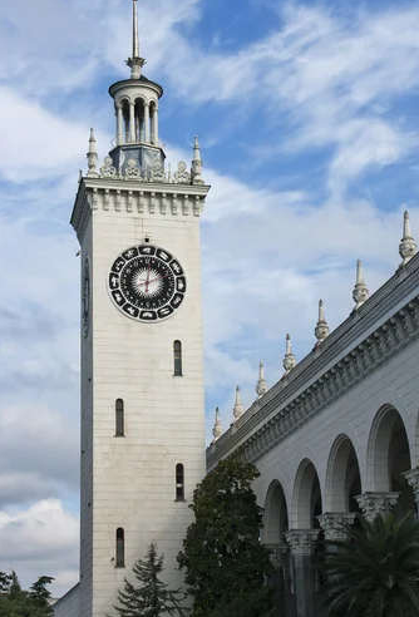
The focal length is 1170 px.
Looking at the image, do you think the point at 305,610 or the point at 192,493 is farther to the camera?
the point at 192,493

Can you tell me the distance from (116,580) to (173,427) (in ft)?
25.3

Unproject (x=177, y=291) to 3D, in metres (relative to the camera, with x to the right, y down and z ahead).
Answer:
(-1.59, -0.85, 58.20)

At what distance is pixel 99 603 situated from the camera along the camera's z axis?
174ft

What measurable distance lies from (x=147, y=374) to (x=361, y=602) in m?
27.9

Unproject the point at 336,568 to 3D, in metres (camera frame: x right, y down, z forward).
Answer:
(3.39, 6.93, 31.18)

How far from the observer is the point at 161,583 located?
48.7m

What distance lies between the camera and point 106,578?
5321 cm

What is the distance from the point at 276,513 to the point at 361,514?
18301mm

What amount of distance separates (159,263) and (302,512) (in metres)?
15.6

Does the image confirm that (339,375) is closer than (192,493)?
Yes

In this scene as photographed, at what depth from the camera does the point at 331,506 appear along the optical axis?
4387 centimetres

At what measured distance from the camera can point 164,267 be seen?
58.3 metres

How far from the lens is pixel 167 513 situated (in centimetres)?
5478

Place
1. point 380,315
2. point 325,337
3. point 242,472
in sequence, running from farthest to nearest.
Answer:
point 242,472, point 325,337, point 380,315

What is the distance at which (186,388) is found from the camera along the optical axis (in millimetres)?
57019

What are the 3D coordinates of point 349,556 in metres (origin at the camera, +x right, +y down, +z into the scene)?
(3.66, 6.48, 30.65)

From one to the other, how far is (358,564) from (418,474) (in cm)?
496

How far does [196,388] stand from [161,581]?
31.7 feet

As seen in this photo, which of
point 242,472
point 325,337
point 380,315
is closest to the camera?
point 380,315

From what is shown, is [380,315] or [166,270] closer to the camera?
[380,315]

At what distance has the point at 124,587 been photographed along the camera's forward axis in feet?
171

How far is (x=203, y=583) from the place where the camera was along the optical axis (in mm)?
49863
